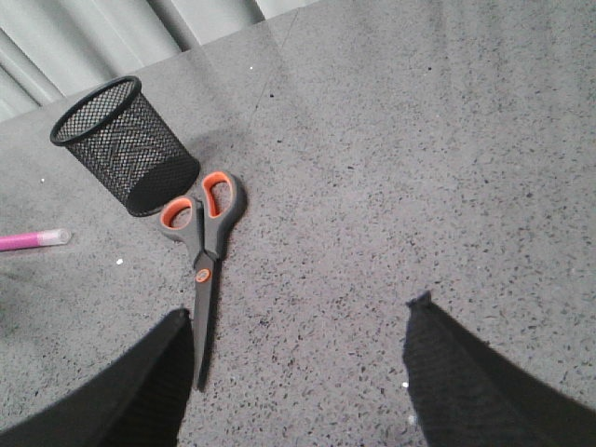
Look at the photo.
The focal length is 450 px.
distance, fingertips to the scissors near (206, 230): 24.8 centimetres.
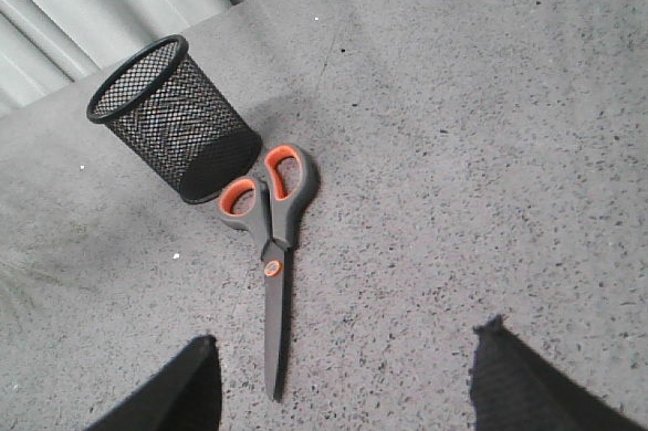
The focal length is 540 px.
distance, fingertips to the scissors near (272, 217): 24.3 centimetres.
